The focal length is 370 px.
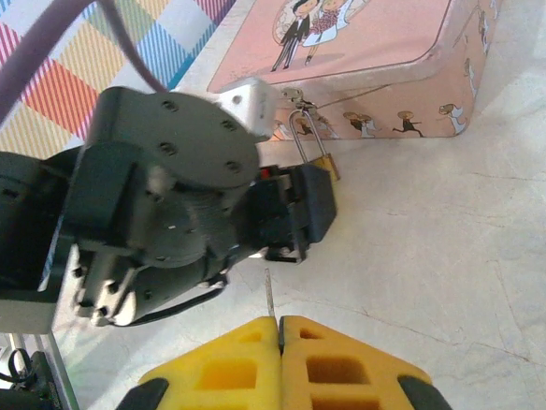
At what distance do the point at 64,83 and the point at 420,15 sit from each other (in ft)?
1.951

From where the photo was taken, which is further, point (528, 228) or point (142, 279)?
point (528, 228)

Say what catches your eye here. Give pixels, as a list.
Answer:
- key (268, 295)
- padlock (324, 165)

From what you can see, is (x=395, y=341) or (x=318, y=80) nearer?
(x=395, y=341)

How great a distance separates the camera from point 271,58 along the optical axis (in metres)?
0.340

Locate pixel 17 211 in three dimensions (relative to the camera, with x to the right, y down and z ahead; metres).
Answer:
(-0.116, 0.003, 0.165)

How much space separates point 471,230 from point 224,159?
0.185 metres

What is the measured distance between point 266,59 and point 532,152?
0.230 metres

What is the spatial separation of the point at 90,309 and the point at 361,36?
26.1cm

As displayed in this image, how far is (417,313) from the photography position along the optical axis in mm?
244

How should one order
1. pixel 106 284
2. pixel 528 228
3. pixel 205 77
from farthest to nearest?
pixel 205 77, pixel 528 228, pixel 106 284

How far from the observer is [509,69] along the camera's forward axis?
0.284 meters

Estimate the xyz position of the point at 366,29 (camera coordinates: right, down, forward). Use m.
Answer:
(0.071, -0.134, 0.277)

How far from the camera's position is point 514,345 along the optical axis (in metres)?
0.205

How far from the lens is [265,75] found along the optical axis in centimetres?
33.1

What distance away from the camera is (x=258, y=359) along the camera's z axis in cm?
7.1

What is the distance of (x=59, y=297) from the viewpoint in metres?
0.159

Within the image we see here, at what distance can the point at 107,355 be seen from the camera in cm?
42.2
